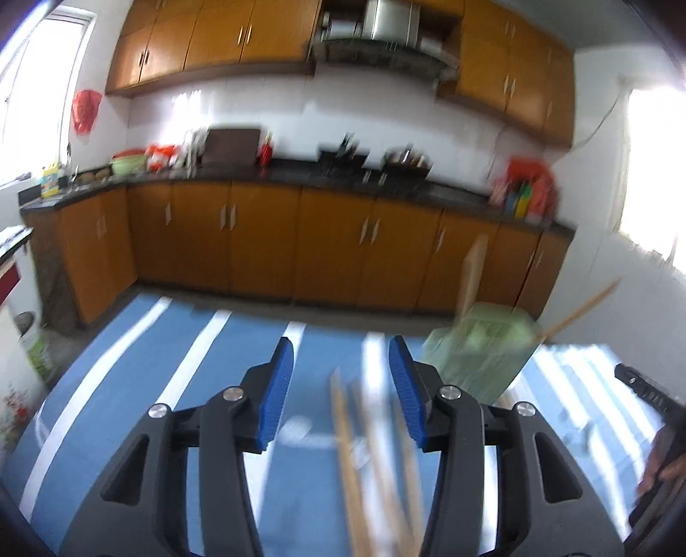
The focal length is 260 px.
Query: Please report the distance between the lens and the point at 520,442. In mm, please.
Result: 51 mm
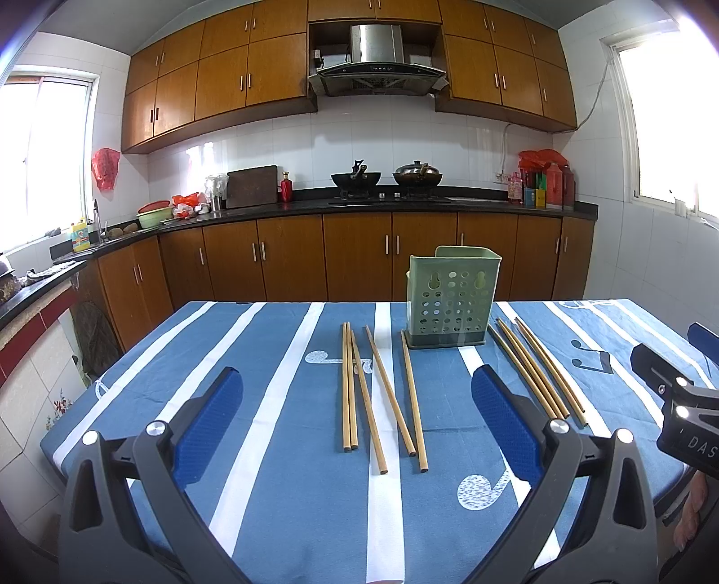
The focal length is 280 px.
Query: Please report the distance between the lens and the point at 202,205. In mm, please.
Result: 1867 mm
